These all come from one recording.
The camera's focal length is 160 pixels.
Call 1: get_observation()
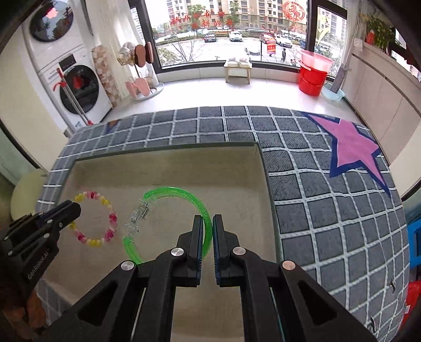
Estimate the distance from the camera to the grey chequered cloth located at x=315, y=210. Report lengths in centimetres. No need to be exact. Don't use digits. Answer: sixteen centimetres
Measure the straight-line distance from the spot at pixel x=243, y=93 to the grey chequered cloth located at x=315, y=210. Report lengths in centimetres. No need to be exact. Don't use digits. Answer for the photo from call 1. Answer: one hundred forty-five centimetres
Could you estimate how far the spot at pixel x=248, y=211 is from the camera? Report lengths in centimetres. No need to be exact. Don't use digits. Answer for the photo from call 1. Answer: seventeen centimetres
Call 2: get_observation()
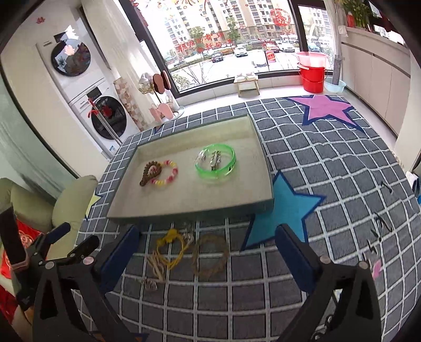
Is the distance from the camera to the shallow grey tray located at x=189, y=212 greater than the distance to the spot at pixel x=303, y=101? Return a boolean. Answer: false
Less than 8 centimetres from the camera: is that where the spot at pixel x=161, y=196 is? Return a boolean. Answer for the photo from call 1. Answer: false
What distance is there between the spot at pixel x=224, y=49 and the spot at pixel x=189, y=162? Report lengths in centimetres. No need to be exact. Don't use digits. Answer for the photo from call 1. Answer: one hundred eighty-one centimetres
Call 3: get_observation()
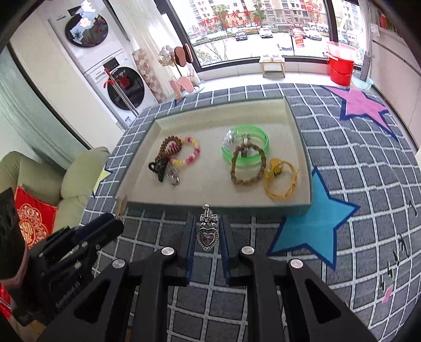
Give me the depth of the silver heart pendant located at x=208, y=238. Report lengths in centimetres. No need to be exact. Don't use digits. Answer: thirteen centimetres
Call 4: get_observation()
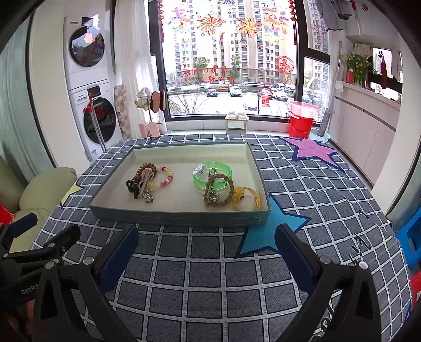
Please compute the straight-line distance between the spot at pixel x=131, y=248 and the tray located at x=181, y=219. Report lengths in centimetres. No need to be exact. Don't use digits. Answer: thirteen centimetres
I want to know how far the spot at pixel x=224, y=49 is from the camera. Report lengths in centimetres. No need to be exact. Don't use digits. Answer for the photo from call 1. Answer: one hundred thirty-three centimetres
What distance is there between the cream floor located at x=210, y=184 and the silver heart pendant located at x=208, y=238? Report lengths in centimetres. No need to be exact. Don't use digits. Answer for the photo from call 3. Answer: twelve centimetres
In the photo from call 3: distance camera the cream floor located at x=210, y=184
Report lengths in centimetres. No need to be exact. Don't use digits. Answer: twenty-three centimetres
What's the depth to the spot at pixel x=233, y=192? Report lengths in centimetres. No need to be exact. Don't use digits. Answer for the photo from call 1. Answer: eighteen centimetres
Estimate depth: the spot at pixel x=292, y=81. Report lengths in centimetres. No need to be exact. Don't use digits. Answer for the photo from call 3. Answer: one hundred twenty-five centimetres
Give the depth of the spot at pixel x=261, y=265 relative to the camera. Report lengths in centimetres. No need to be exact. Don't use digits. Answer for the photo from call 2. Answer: seventeen centimetres
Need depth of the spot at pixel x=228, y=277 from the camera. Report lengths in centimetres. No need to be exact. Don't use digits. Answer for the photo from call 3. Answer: seven centimetres
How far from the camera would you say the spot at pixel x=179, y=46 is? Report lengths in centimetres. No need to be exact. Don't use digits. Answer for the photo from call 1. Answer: one hundred thirty-three centimetres
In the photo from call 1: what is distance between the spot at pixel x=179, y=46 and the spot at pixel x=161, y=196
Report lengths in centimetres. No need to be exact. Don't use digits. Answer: one hundred ninety-three centimetres
